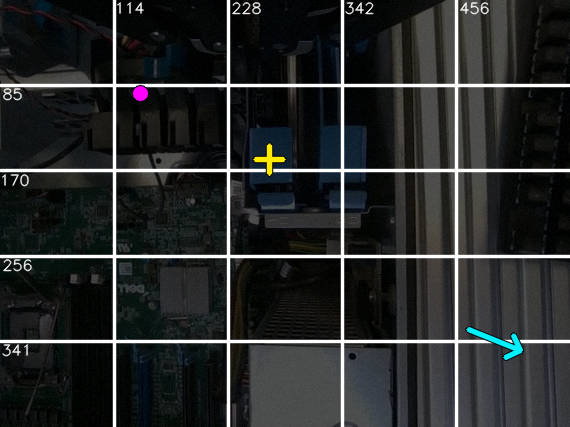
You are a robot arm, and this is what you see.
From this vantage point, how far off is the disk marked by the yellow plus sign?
6.4 inches
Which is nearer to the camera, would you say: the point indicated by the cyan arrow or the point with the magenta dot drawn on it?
the point with the magenta dot drawn on it
